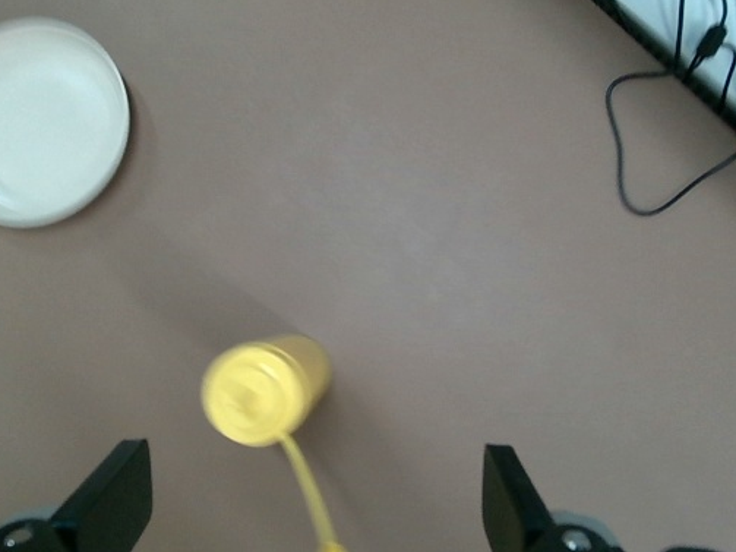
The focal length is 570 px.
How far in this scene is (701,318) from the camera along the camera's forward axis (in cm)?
51.3

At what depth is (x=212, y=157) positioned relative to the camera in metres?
0.542

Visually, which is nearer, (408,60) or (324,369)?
(324,369)

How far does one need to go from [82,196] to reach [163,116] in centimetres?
10.9

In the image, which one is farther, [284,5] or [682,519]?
[284,5]

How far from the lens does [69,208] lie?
20.73 inches

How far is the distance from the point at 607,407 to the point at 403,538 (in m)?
0.217

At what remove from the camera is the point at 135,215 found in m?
0.542

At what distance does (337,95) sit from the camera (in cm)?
54.0

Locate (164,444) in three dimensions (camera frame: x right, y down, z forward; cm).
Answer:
(-18.9, 15.6, 52.8)

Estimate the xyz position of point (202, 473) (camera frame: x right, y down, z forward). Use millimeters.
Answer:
(-152, 181, 525)

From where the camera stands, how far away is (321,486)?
520 mm

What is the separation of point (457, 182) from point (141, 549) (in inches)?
17.61

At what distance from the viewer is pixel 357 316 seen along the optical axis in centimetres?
52.7

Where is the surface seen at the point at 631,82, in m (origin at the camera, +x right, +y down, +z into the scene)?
(0.248, -0.182, 0.527)

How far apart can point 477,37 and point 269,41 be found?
0.665 ft

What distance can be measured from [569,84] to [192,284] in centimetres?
40.5

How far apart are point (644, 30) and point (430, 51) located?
201 millimetres

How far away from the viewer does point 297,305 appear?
530mm

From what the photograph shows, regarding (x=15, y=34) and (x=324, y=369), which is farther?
(x=15, y=34)

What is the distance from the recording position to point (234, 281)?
1.751 feet
